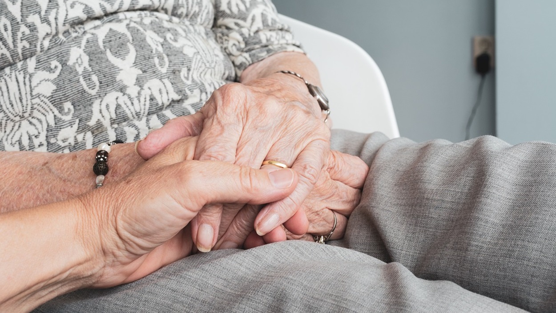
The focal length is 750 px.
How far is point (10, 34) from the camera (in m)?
0.501
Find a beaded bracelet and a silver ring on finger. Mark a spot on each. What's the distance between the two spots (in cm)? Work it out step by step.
Beaded bracelet: pixel (102, 161), depth ≈ 47.5 cm
Silver ring on finger: pixel (326, 236), depth ≈ 50.6 cm
Offset across the image ≈ 15.3 cm
Depth offset = 50.6 - 47.5 = 3.1 cm
Straight-line distance = √(offset across the image² + depth offset²) = √(15.3² + 3.1²) = 15.6 cm
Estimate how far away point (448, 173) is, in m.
0.455
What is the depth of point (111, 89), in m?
0.523
